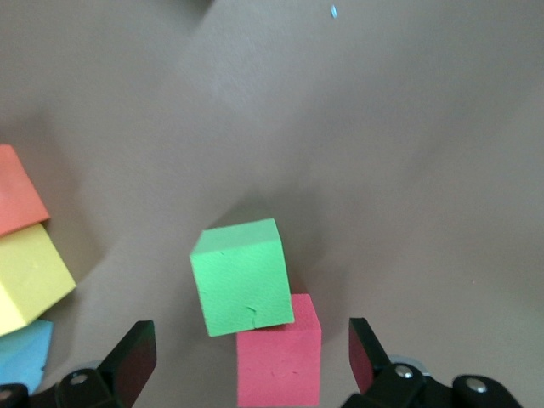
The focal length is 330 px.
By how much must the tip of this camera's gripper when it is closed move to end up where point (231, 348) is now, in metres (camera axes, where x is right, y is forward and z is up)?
(-0.027, 0.127, -0.068)

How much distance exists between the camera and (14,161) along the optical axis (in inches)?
9.79

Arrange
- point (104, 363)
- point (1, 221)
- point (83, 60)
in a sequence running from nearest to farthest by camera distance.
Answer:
1. point (104, 363)
2. point (1, 221)
3. point (83, 60)

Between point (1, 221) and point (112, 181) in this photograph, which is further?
point (112, 181)

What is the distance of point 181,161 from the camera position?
0.849 ft

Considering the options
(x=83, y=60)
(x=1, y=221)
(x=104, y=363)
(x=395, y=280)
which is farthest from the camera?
(x=395, y=280)

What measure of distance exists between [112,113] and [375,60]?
206 mm

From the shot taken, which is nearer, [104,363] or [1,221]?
[104,363]

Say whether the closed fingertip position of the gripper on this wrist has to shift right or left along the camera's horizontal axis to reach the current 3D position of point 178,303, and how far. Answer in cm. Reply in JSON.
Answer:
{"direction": "left", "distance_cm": 7.0}

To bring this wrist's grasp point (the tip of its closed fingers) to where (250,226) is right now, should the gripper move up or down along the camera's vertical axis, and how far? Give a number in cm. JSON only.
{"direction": "up", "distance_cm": 4.3}

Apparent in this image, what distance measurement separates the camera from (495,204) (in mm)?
278

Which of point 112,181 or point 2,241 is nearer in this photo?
point 2,241

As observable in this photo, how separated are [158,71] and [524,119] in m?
0.294

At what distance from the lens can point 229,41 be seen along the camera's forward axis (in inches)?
9.64

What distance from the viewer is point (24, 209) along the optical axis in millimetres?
240

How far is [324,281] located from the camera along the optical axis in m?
0.283

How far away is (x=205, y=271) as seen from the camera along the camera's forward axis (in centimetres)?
21.3

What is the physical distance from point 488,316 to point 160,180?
313 millimetres

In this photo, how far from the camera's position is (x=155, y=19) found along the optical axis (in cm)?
24.0

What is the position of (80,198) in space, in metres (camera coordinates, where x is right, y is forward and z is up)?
(-0.154, 0.260, 0.005)

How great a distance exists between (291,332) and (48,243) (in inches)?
8.02

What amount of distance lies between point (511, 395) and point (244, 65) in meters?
0.241

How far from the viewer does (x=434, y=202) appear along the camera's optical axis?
275 mm

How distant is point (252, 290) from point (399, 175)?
0.498ft

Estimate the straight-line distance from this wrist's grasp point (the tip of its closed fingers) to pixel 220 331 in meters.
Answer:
0.068

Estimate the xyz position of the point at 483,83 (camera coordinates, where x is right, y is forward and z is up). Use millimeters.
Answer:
(167, 260, 97)

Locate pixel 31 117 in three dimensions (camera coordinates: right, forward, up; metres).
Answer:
(-0.184, 0.248, 0.067)
